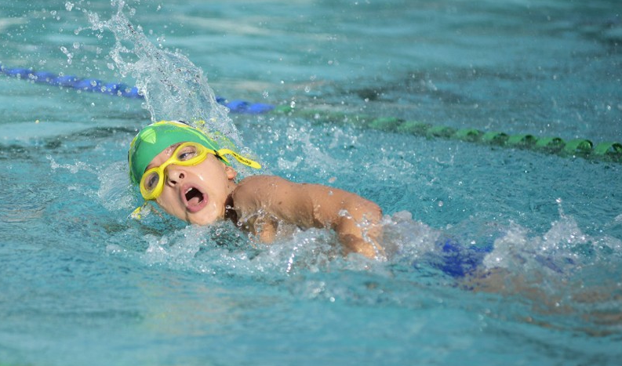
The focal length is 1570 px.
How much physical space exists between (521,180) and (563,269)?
111 inches

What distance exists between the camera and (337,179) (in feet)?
24.7

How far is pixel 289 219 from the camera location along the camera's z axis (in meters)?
5.17

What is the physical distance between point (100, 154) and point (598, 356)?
5573mm

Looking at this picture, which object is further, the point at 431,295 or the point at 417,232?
the point at 417,232

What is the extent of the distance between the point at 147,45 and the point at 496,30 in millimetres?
6187

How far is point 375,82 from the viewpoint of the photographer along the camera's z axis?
39.0 ft

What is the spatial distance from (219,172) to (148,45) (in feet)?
9.31

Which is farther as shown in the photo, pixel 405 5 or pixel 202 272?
pixel 405 5

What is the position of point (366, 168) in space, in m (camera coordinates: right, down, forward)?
(0.28, -0.07, 7.79)

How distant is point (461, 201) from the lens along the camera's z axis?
22.2ft

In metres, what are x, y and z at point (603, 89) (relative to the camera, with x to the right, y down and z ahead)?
(2.05, -0.65, 10.98)

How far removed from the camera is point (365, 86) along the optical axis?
11.7 metres

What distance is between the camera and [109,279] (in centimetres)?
468

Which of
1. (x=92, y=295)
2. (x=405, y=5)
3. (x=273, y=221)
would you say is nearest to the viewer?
(x=92, y=295)

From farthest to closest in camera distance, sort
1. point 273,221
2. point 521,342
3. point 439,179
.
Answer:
point 439,179
point 273,221
point 521,342

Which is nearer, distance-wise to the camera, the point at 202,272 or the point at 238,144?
the point at 202,272

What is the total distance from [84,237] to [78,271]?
2.72 ft

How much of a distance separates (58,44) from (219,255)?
8.46 m

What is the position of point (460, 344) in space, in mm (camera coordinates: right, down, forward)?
(332, 360, 3496)

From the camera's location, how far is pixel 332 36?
1397 cm

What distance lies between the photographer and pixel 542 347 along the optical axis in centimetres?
349

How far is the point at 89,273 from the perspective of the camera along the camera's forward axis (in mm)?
4789
